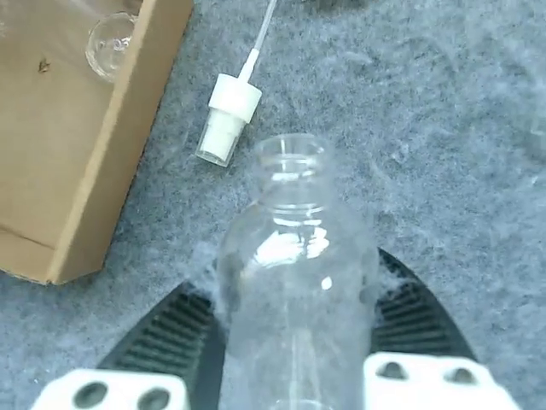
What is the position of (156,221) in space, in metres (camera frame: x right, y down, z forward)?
(-0.062, 0.010, 0.205)

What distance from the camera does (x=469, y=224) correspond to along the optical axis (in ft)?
0.617

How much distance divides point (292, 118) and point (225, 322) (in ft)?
0.396

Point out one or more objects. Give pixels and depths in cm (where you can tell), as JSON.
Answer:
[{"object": "clear bottle", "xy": [294, 283]}, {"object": "cardboard box", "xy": [78, 145], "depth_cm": 20.9}]

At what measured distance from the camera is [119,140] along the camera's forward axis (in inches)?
6.75

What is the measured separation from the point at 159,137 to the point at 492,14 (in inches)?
6.97

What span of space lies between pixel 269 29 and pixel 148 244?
12.9 cm

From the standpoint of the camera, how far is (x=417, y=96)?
19.1 cm

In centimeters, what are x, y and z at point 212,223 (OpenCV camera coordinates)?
(-3.2, 1.0, 20.2)

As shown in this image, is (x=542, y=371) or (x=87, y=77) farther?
(x=87, y=77)

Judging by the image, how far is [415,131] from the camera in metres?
0.191

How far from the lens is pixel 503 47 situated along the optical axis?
186 millimetres

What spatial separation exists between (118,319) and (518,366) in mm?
203

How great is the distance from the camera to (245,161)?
20.1 cm

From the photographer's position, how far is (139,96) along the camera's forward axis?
174 mm

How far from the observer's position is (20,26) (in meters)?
0.213

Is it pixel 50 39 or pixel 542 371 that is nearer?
pixel 542 371
